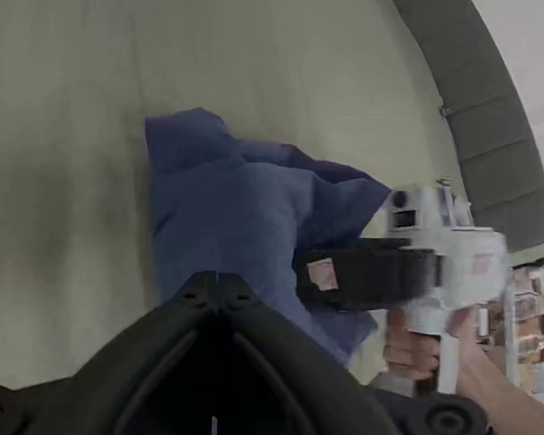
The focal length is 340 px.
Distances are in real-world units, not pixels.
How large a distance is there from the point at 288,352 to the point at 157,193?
0.120 meters

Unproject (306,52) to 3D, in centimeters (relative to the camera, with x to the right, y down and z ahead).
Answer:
(4.4, -18.8, 36.0)

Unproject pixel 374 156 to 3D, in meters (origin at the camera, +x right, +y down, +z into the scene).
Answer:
(0.143, -0.079, 0.457)

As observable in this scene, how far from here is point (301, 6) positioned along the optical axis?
1.275ft

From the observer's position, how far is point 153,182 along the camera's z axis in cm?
16.9

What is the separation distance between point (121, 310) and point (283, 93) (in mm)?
234

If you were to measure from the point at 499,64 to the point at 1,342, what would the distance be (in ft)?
4.245

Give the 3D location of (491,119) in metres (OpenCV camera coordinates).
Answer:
(0.718, -0.266, 0.931)

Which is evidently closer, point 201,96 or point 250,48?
point 201,96

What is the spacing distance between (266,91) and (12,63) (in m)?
0.203

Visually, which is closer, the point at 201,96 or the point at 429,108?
the point at 201,96

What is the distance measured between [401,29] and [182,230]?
1.144m

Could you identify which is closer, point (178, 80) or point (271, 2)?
point (178, 80)

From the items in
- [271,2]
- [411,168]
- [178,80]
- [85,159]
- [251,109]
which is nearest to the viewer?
[85,159]

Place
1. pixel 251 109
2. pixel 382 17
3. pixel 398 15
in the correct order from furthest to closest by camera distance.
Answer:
pixel 398 15 → pixel 382 17 → pixel 251 109

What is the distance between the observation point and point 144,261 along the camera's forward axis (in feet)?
0.530

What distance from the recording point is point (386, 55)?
688 millimetres

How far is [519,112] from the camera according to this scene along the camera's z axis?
2.881ft

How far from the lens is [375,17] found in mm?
743

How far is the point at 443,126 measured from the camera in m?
0.949

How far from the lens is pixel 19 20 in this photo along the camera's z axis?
0.115 m

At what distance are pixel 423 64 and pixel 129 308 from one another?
3.822 ft

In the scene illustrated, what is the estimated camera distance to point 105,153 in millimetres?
150
